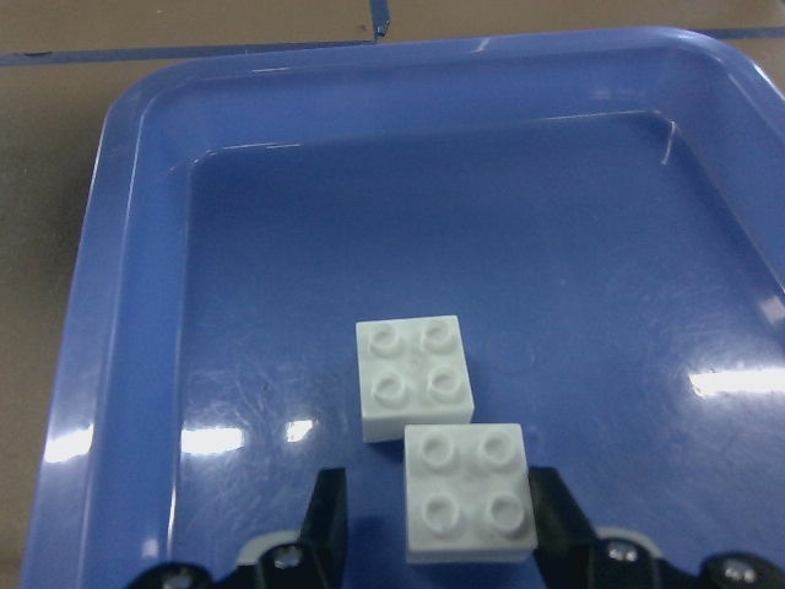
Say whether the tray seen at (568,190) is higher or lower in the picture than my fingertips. higher
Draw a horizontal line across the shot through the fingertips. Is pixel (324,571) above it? no
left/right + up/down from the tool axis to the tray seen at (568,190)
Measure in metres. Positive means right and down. (0.060, -0.094)
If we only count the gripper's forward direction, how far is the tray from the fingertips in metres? 0.084
